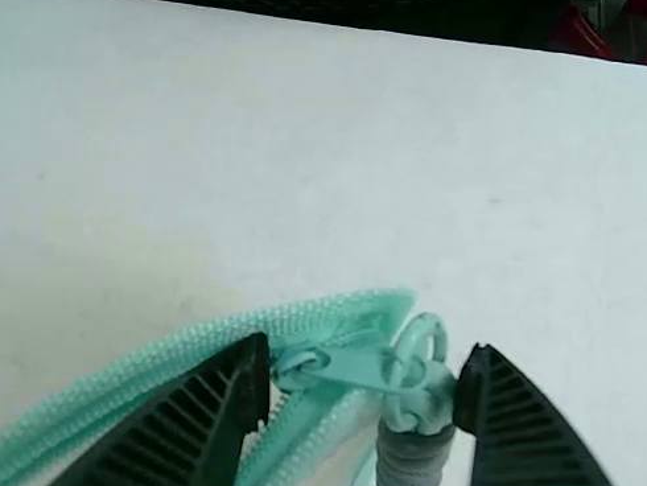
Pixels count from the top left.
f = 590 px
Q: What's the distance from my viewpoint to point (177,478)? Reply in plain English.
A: 8.5cm or so.
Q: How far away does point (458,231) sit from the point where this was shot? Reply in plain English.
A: 32.2cm or so.
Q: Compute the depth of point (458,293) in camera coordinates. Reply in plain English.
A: That's 31.0cm.
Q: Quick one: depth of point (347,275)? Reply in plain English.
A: Roughly 31.1cm.
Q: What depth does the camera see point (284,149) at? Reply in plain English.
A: Looks like 33.7cm.
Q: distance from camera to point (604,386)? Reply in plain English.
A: It's about 29.5cm away.
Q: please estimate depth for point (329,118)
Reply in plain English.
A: The camera is 34.5cm from point (329,118).
